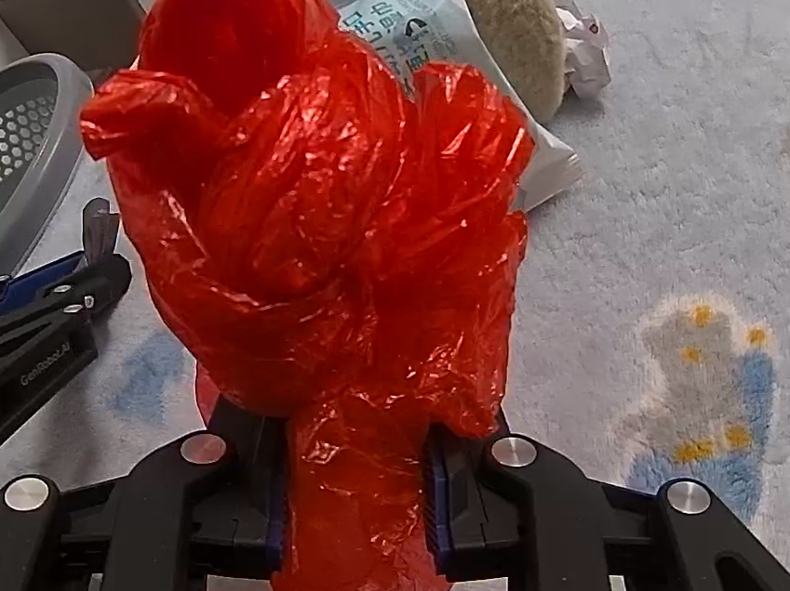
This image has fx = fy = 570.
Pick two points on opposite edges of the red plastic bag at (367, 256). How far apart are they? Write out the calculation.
Physical span ≈ 5.4 cm
Endpoints: (178, 337), (513, 195)
Apparent span = √((513 - 178)² + (337 - 195)²) = 364 px
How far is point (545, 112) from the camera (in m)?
0.203
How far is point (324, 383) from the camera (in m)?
0.081
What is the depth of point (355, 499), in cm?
8.1
